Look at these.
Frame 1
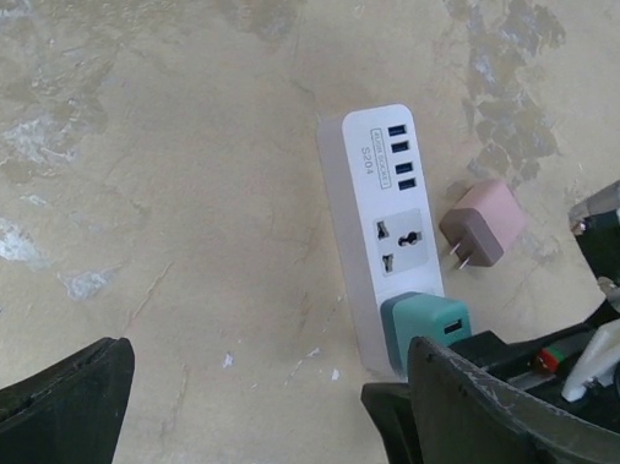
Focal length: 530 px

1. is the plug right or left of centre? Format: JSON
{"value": "right"}
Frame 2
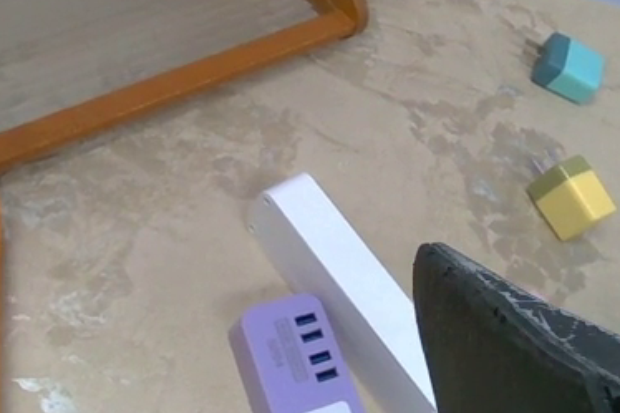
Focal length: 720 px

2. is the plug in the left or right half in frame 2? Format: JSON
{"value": "right"}
